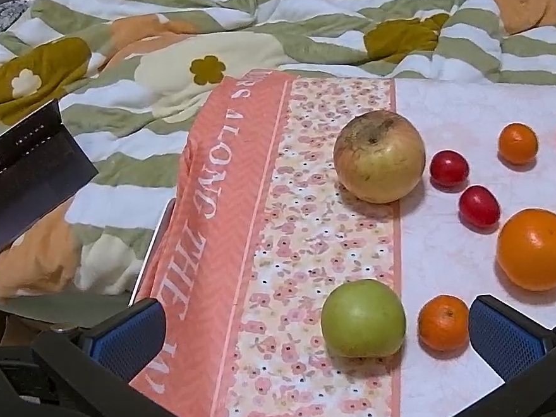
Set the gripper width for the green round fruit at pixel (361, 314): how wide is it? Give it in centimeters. Width-wise, the green round fruit at pixel (361, 314) comes in at 4.9 centimeters.
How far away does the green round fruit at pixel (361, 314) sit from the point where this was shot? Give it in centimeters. The green round fruit at pixel (361, 314) lies at roughly 26.3 centimeters from the camera.
